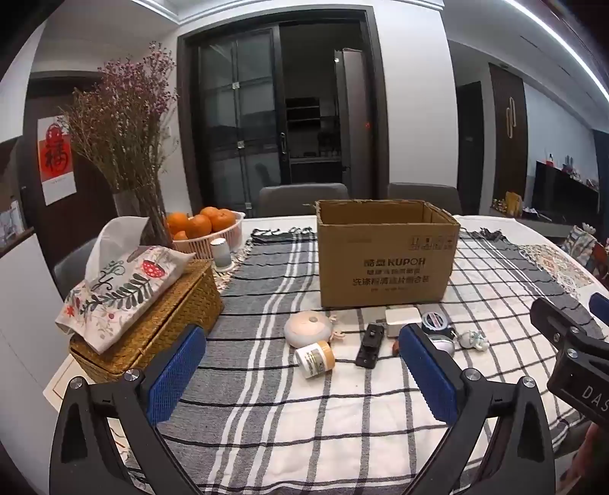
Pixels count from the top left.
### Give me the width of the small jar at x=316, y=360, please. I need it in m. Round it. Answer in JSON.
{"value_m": 0.04}

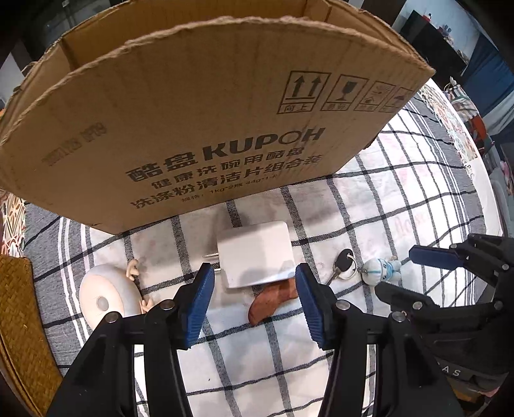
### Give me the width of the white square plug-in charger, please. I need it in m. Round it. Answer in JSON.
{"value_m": 0.05}

